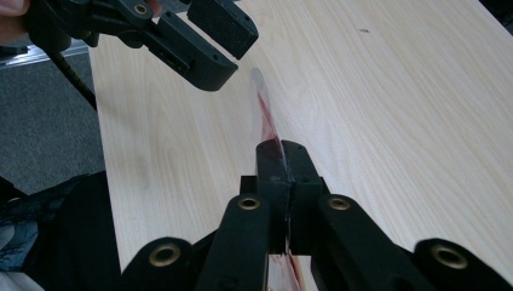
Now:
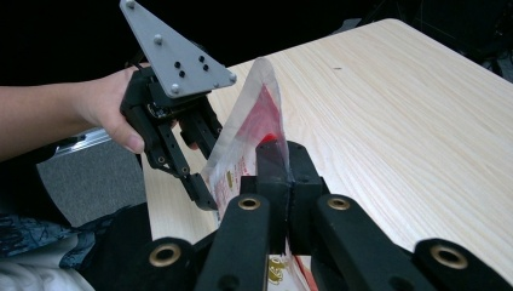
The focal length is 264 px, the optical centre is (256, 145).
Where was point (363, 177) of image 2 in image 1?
[381, 191]
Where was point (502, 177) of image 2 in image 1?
out of view
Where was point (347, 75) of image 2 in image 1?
[376, 43]
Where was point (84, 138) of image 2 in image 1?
[26, 51]
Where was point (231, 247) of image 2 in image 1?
on the gripper
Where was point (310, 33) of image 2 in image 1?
out of view
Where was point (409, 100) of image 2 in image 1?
[444, 91]
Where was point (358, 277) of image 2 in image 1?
on the gripper
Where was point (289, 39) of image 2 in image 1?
out of view
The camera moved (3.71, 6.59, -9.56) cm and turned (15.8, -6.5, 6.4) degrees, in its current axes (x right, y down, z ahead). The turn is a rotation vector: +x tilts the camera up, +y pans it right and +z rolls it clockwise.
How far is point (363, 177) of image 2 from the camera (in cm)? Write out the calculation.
Match in image 1: (381, 191)
Lens distortion: small
With the camera's turn undone = (381, 191) rotated by (-15.8, 6.5, -6.4) degrees = (443, 259)
Parallax in y = 259 - 177 = 82 px
Pixels from centre = 259 - 145 = 114 px
Depth = (focal length · move down - pixels from centre · move ahead) / parallax = (264 · 6.59 - 114 · (-9.56)) / 82 = (1739.76 - (-1089.84)) / 82 = 2829.6 / 82 = 34.5 cm
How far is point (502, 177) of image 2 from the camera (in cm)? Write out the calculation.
Match in image 1: out of view, so can't triangulate
Depth ≈ 32.7 cm
